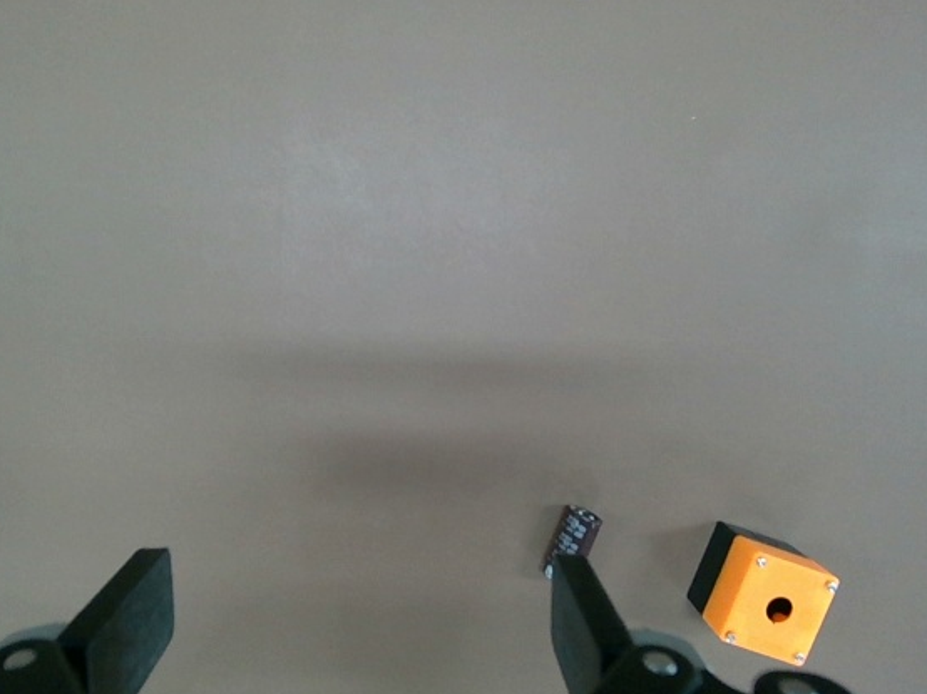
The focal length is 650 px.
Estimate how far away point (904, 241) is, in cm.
53.0
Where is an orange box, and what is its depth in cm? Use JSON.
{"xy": [763, 591], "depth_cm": 50.0}
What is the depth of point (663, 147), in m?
0.521
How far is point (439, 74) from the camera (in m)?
0.514
